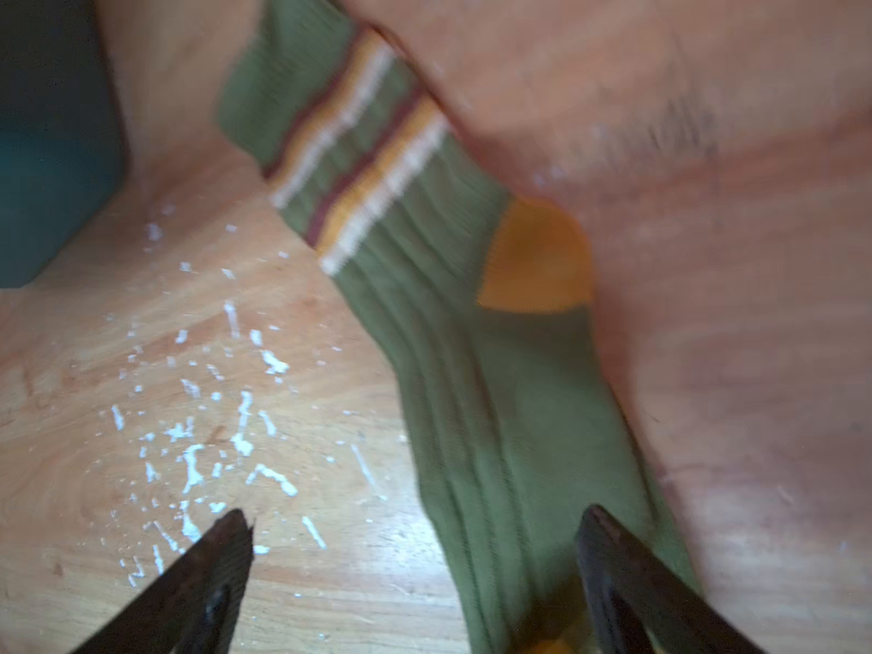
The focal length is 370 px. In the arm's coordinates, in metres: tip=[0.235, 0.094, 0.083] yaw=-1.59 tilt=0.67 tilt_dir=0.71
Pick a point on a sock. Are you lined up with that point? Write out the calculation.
Sock: pixel (459, 266)
Where the gripper would land, going straight down: (479, 455)
Offset right in the picture ≈ -0.006 m
Offset up in the picture ≈ 0.070 m
Picture right, in the arm's axes = (cos(yaw), sin(yaw)) = (cos(-1.59), sin(-1.59)) = (-0.019, -1.000)
Picture up, in the arm's axes = (-sin(yaw), cos(yaw)) = (1.000, -0.019)
Move = offset right * picture right + offset up * picture up = -0.006 * (-0.019, -1.000) + 0.070 * (1.000, -0.019) = (0.070, 0.005) m
Target = tip + move = (0.235, 0.094) + (0.070, 0.005) = (0.305, 0.099) m
Distance to move = sqrt(0.070^2 + 0.005^2) = 0.070 m
Lined up (within 0.02 m)? 0.070 >= 0.02, so no
